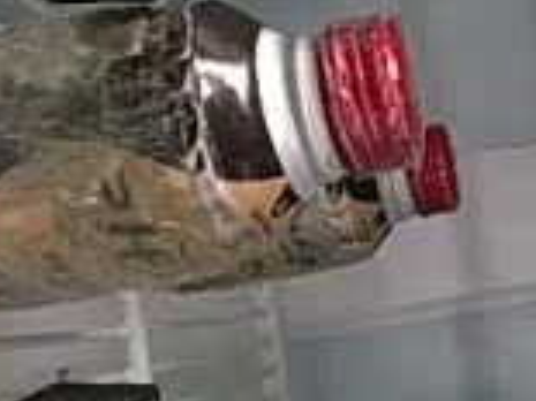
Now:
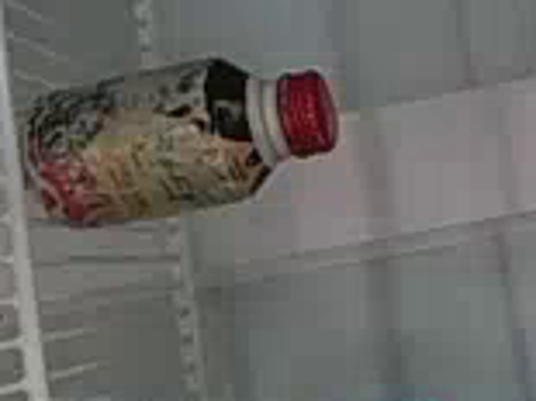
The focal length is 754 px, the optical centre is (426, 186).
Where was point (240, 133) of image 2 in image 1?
[368, 193]
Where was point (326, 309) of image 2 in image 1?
[416, 367]
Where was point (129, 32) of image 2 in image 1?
hidden
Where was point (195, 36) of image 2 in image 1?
hidden
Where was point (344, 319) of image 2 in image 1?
[434, 379]
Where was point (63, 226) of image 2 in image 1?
[171, 289]
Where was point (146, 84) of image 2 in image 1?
hidden
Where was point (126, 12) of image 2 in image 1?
hidden
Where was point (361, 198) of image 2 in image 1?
[455, 251]
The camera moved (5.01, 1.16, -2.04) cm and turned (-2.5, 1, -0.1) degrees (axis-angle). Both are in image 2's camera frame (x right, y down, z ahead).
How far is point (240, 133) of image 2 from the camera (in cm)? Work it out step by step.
Match in image 1: (368, 193)
Lens distortion: small
Corrected for the turn = (368, 193) rotated by (2.5, -1, 0.1) degrees = (355, 160)
Parallax in x = 355 − 240 = 115 px
Pixels from centre = 355 − 426 = -71 px
Depth = (focal length × move right − pixels from centre × move ahead) ÷ parallax = (754 × 5.01 − (-71) × (-2.04)) ÷ 115 = (3777.54 − 144.84) ÷ 115 = 3632.7 ÷ 115 = 31.6 cm
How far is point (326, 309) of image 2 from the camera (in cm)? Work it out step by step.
Match in image 1: (416, 367)
Lens distortion: small
Corrected for the turn = (416, 367) rotated by (2.5, -1, 0.1) degrees = (403, 333)
Parallax in x = 403 − 326 = 77 px
Pixels from centre = 403 − 426 = -23 px
Depth = (focal length × move right − pixels from centre × move ahead) ÷ parallax = (754 × 5.01 − (-23) × (-2.04)) ÷ 77 = (3777.54 − 46.92) ÷ 77 = 3730.62 ÷ 77 = 48.4 cm
